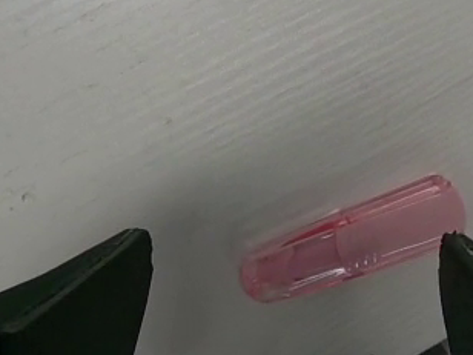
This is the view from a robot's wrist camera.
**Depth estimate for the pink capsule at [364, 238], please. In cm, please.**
Approximately 22 cm.

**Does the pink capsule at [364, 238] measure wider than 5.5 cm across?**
Nope.

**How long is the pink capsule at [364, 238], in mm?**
Approximately 85 mm.

